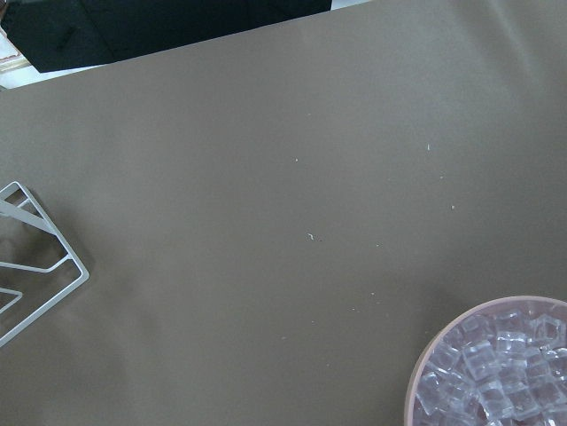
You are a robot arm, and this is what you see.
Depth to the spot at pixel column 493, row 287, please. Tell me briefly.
The spot at pixel column 493, row 287 is at a depth of 41.7 centimetres.

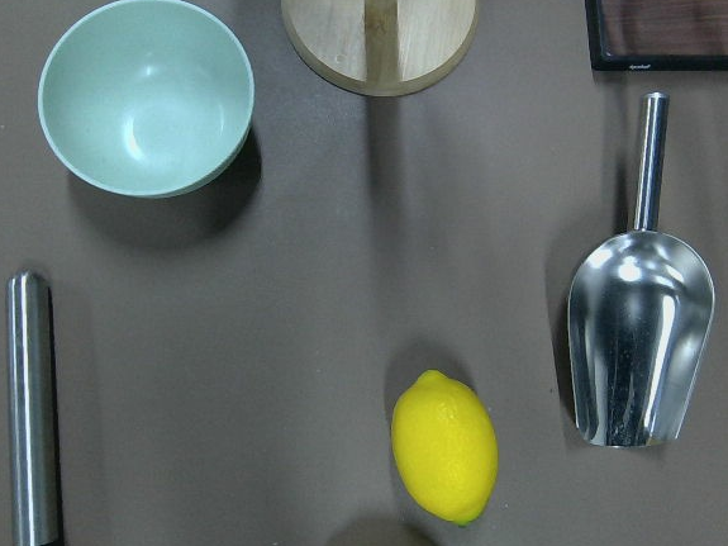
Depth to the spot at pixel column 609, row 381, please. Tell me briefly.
The spot at pixel column 609, row 381 is at a depth of 39.0 centimetres.

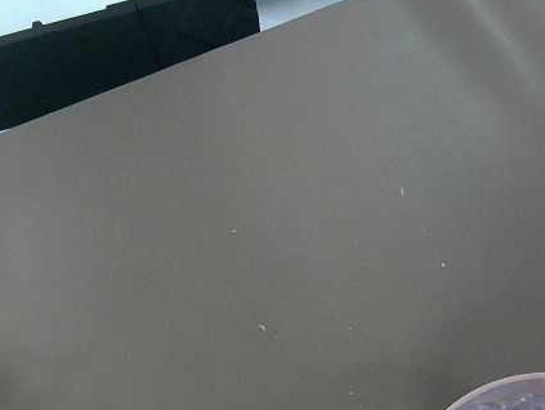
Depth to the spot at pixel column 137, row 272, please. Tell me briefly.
The spot at pixel column 137, row 272 is at a depth of 49.6 centimetres.

